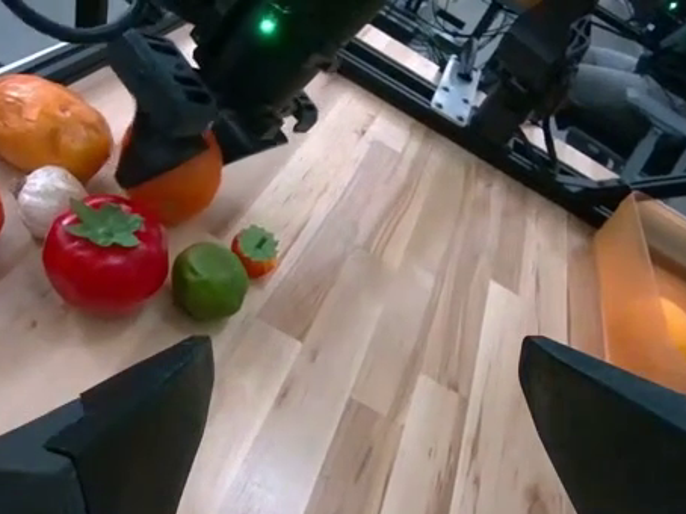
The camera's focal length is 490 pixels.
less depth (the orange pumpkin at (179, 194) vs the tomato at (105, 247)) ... the tomato
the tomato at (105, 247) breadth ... 64 millimetres
